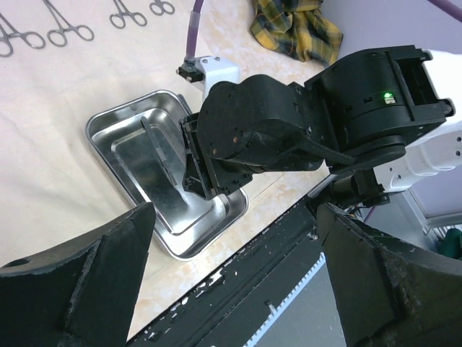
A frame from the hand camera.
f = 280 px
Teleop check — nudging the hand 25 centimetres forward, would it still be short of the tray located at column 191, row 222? No
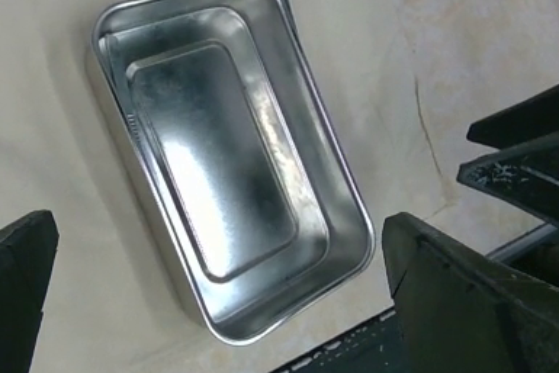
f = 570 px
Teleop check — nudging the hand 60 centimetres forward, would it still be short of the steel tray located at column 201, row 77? No
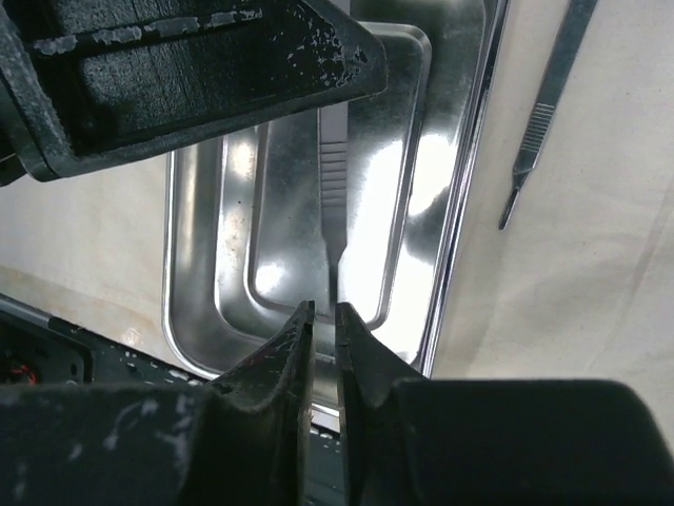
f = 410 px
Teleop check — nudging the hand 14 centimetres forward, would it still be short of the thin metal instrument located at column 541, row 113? No
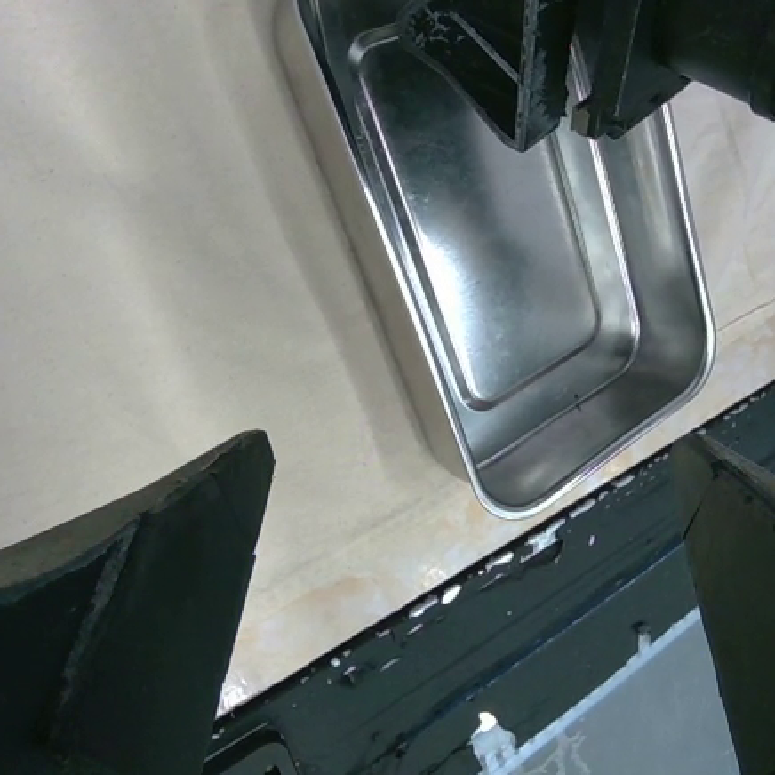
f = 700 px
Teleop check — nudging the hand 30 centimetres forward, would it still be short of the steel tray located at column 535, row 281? No
